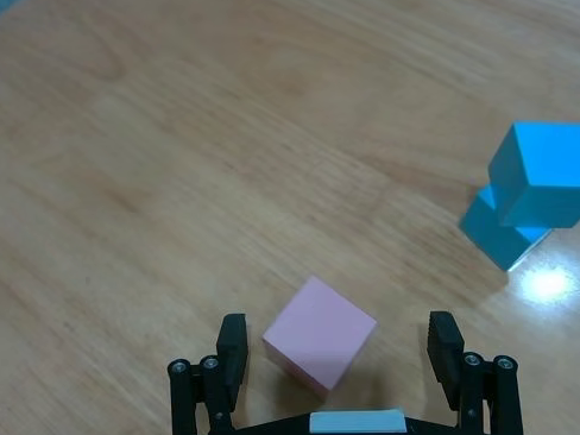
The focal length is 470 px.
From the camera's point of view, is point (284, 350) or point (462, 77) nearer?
point (284, 350)

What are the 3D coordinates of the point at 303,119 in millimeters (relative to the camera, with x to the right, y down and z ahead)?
(8, -54, 255)

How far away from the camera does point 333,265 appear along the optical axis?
8.37 inches

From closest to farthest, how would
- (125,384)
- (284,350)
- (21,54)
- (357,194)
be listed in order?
(284,350) → (125,384) → (357,194) → (21,54)

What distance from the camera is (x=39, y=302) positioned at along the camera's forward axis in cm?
20.8

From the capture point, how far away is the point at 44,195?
0.235 meters

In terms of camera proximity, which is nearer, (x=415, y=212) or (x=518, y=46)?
(x=415, y=212)

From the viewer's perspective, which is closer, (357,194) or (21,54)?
(357,194)

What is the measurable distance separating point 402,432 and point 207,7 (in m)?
0.285

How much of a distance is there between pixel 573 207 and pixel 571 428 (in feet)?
0.279

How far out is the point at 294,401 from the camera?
0.185 metres

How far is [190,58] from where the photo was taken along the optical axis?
281mm

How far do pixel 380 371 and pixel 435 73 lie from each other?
0.176 meters

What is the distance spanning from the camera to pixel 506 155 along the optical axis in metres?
0.180

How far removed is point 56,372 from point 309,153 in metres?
0.151

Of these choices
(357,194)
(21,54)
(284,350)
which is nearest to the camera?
(284,350)

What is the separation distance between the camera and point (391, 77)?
270 mm

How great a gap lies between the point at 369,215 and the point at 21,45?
23.9 centimetres

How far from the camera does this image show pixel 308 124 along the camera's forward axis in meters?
0.254

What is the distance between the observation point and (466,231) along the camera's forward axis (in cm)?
21.7

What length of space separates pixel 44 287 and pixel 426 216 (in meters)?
0.178

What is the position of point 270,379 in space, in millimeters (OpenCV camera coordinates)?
(-8, 65, 189)

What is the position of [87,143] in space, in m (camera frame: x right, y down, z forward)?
(-0.108, -0.040, 0.251)
